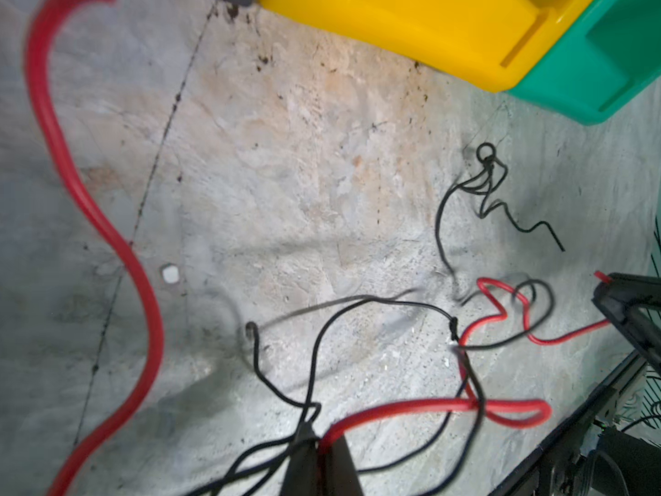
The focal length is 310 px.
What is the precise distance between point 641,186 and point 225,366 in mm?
533

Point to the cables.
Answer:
(430, 403)

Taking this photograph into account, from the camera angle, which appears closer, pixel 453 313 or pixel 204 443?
pixel 204 443

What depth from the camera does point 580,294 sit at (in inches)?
12.40

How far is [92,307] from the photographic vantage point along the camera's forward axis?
3.24 inches

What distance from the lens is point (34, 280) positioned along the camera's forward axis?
75 millimetres

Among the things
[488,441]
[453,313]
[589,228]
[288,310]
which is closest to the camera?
[288,310]

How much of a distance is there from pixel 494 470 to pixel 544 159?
22.5 cm

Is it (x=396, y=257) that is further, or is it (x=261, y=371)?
(x=396, y=257)

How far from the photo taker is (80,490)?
8.3cm

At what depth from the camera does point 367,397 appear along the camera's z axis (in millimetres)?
150

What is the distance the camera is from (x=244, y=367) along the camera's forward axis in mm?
110

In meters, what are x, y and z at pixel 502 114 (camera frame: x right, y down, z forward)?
(0.107, -0.078, 0.202)

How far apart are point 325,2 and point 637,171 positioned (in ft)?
1.582

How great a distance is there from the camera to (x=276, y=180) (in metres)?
0.113

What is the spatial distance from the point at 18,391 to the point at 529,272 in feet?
0.946

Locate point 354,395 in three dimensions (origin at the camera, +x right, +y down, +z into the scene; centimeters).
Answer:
(1.1, 6.5, 14.4)

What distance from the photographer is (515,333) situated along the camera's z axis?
0.782ft
